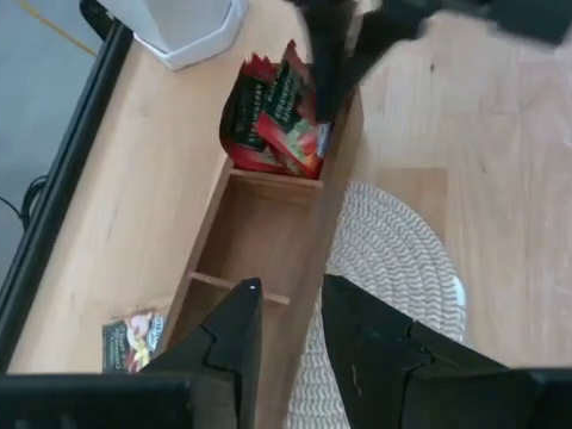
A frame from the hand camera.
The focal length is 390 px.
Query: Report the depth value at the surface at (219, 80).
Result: ~38.2cm
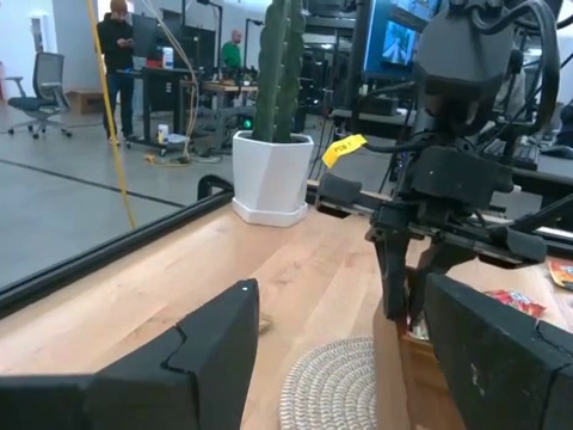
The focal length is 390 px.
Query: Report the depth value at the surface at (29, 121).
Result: ~499.1cm
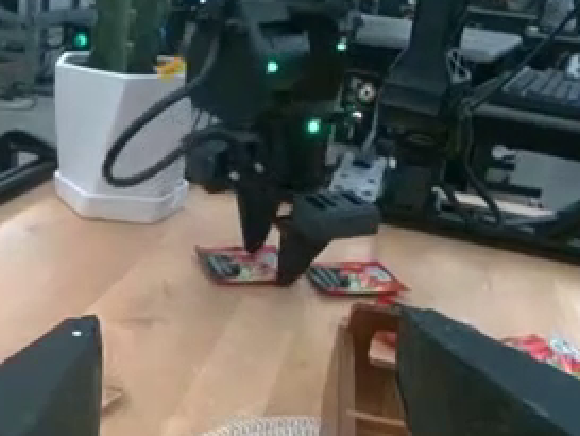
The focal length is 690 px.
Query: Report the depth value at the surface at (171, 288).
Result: ~52.0cm
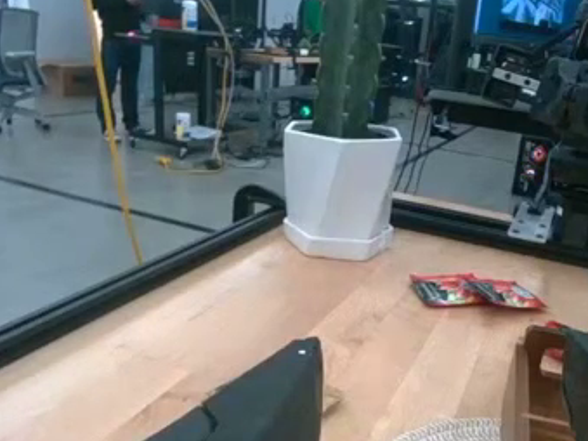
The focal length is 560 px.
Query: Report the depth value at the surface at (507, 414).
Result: ~33.8cm
